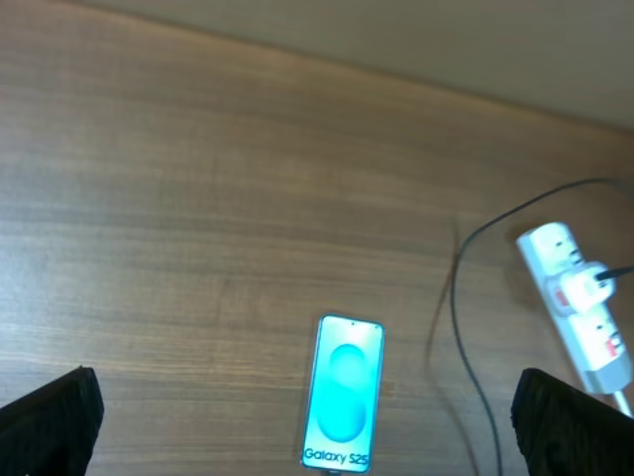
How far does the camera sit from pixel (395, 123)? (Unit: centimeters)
54.0 centimeters.

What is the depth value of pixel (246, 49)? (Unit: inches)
20.1 inches.

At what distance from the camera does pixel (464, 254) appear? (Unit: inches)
20.4 inches.

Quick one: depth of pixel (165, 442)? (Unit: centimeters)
38.4 centimeters.

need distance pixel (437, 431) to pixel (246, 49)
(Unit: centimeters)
48.4 centimeters.

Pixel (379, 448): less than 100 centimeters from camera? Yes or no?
Yes.

